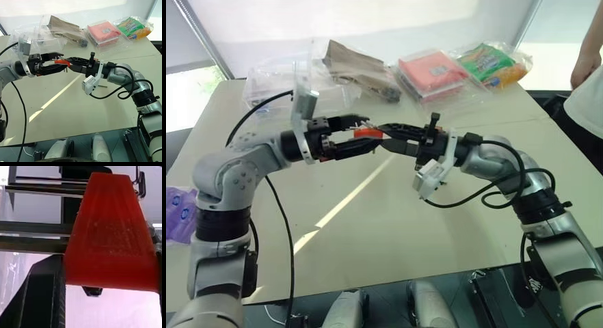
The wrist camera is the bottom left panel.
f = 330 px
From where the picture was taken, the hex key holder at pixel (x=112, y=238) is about 10.4 centimetres away.
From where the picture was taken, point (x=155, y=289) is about 9.8 centimetres away.
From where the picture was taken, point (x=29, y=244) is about 11.8 centimetres away.
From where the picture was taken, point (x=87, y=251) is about 10.1 centimetres away.
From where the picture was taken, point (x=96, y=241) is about 10.3 centimetres away.
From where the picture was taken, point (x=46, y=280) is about 8.0 centimetres away.
